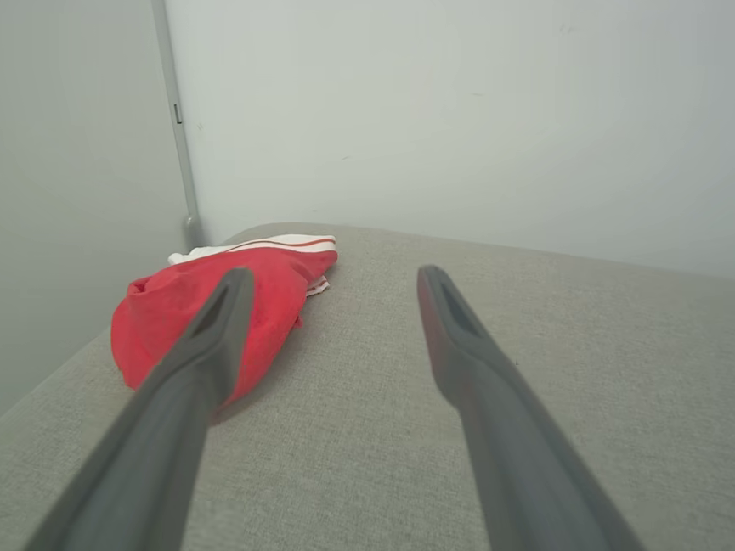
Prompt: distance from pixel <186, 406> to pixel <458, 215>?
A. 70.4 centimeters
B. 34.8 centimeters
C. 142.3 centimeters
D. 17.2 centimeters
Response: A

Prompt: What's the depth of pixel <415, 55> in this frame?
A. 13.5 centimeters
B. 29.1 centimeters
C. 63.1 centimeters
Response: C

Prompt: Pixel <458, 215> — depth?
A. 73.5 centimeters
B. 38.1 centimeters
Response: A

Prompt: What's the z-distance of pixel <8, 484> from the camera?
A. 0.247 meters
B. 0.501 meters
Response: A

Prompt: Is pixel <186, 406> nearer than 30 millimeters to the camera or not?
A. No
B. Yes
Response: A

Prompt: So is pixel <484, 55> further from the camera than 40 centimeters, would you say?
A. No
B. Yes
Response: B

